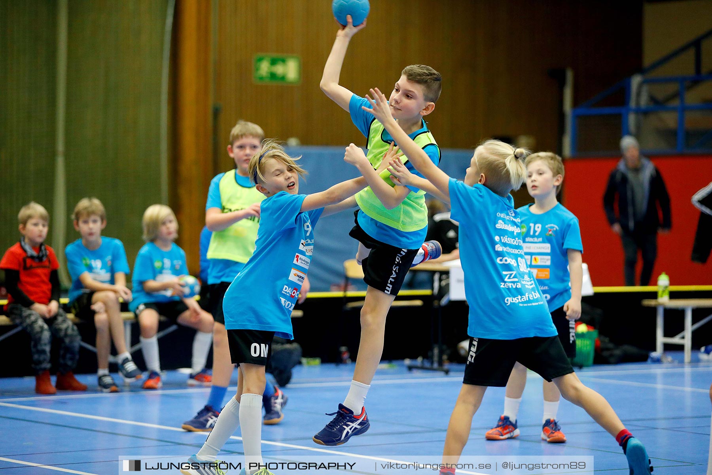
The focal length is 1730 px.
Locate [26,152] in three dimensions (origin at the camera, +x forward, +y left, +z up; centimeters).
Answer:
(2192, 416, 108)

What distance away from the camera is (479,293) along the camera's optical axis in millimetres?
7167

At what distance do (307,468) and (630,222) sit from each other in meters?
15.6

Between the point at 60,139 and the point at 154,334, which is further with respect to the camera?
the point at 60,139

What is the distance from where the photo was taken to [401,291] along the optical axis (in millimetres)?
20068

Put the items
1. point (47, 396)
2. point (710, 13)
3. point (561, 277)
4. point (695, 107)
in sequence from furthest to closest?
1. point (710, 13)
2. point (695, 107)
3. point (47, 396)
4. point (561, 277)

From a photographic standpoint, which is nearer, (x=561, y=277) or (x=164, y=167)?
(x=561, y=277)

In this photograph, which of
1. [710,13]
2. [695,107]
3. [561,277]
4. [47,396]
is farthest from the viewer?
[710,13]

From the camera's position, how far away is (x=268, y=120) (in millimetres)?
26881

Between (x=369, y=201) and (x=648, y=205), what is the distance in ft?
49.7

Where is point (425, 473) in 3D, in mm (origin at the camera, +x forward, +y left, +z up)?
(7641, -304, -1039)

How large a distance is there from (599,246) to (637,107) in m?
2.37

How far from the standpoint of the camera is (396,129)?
23.1 feet

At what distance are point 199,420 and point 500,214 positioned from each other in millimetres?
3078

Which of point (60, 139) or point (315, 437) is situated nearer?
point (315, 437)

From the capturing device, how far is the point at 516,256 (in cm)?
732

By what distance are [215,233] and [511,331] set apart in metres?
3.62

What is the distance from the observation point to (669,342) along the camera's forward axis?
18.8 metres

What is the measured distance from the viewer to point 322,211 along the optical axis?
7.56 meters

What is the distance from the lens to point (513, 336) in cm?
710

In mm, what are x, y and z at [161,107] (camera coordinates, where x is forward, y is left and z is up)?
(23767, 2669, 1775)

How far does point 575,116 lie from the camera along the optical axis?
28.2 metres

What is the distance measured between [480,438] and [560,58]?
75.8 ft
